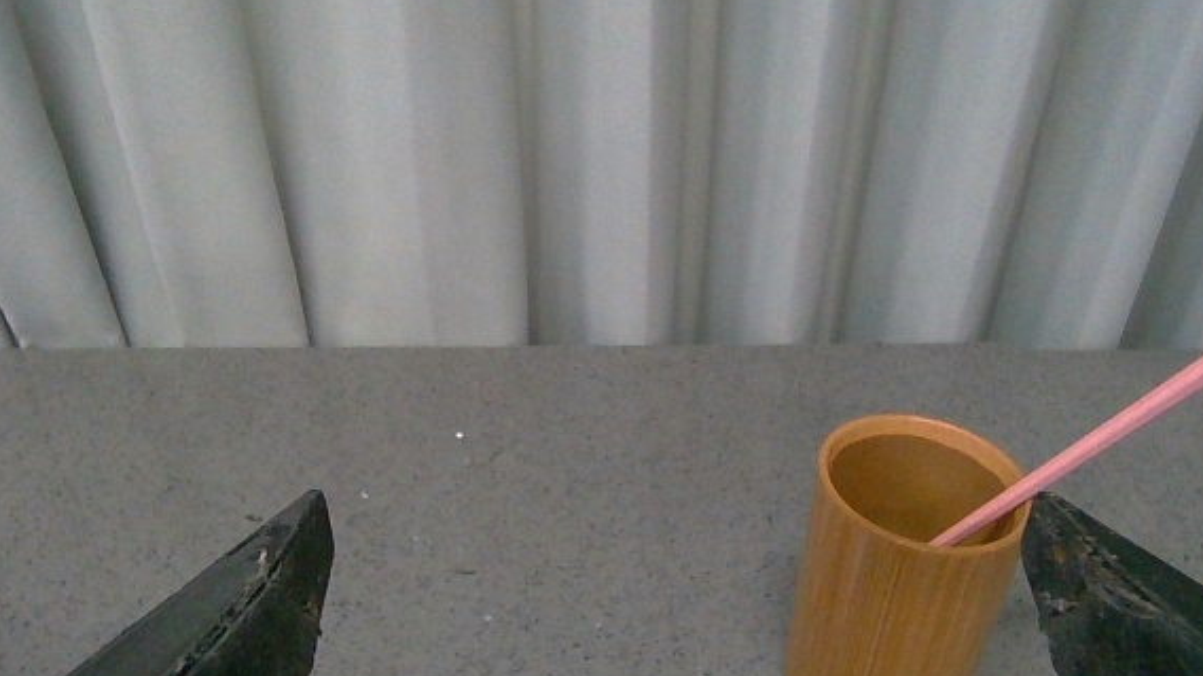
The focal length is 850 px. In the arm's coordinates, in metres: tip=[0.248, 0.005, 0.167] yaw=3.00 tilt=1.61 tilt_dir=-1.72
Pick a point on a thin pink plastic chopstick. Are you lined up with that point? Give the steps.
Thin pink plastic chopstick: at (1148, 407)
Going straight down, the gripper lands: below the picture
Gap right in the picture ≈ 0.180 m
Gap up in the picture ≈ 0.162 m
Picture right, in the arm's axes = (cos(yaw), sin(yaw)) = (cos(3.00), sin(3.00)) = (-0.990, 0.141)
Picture up, in the arm's axes = (-sin(yaw), cos(yaw)) = (-0.141, -0.990)
Move = gap right * picture right + gap up * picture up = 0.180 * (-0.990, 0.141) + 0.162 * (-0.141, -0.990) = (-0.201, -0.135) m
Goal = tip + move = (0.248, 0.005) + (-0.201, -0.135) = (0.047, -0.130) m
Distance to move = sqrt((-0.201)^2 + (-0.135)^2) = 0.242 m
Lined up (within 0.02 m)? 0.242 >= 0.02, so no
